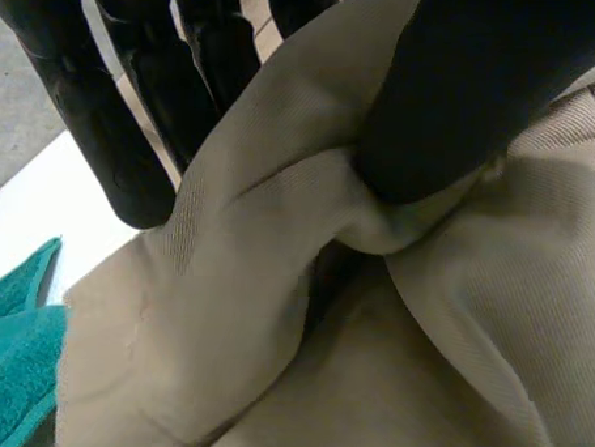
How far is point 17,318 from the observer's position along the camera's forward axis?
26.3 cm

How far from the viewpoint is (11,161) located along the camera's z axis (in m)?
0.587

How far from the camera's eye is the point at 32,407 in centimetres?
20.3

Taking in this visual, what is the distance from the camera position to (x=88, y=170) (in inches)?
17.13

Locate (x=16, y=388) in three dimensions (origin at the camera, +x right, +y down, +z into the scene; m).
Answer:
(-0.121, 0.071, 0.215)

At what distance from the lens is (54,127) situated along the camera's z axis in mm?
607

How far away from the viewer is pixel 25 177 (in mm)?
552

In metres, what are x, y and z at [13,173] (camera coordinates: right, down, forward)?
(-0.336, -0.060, 0.591)

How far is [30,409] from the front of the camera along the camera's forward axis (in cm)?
20.2

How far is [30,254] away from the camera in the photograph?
36.5 centimetres

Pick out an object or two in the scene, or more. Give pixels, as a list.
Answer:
- beige cloth [447,357]
